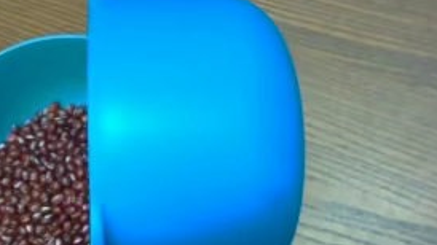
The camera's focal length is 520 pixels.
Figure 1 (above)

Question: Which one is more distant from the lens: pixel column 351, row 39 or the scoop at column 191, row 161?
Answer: Pixel column 351, row 39

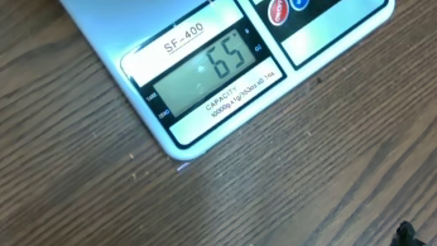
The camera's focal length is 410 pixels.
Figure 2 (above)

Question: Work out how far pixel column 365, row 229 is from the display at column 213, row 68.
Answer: 4.9 in

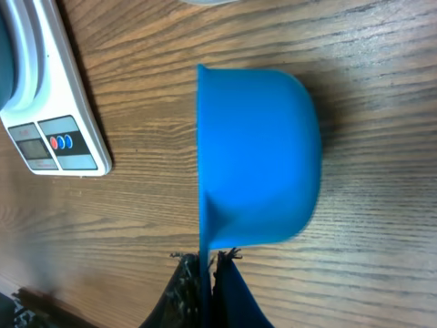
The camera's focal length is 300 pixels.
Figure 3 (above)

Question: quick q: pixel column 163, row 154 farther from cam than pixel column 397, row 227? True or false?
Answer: True

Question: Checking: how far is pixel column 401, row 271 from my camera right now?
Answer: 6.7 in

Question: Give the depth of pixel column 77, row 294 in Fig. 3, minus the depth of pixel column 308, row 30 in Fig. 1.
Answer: 3.2 in

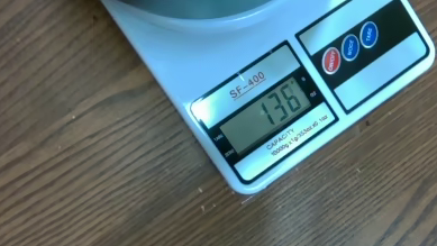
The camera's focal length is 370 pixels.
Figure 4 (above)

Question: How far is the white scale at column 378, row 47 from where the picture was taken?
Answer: 8.4 in

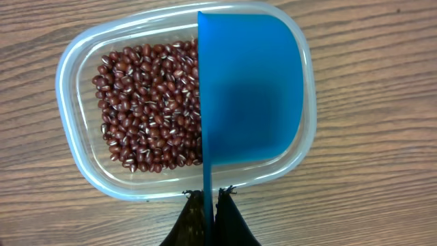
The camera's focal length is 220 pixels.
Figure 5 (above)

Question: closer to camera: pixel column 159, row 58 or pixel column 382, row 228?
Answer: Pixel column 159, row 58

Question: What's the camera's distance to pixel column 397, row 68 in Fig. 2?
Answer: 9.5 in

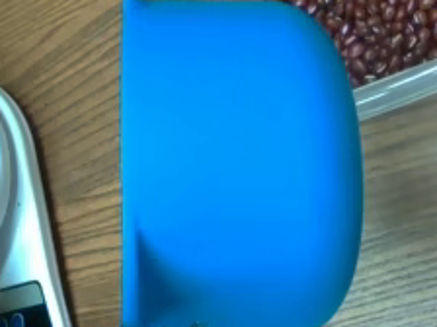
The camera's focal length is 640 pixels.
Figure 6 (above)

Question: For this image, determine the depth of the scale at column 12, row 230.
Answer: 15.8 in

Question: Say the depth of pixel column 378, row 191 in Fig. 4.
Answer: 8.5 in

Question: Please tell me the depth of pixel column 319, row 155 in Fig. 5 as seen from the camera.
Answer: 8.7 in

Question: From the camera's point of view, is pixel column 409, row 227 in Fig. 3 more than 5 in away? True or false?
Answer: True

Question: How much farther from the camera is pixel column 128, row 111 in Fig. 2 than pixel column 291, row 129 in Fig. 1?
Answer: 4.8 in

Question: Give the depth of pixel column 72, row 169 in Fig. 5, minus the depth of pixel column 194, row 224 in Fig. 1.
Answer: 5.1 in

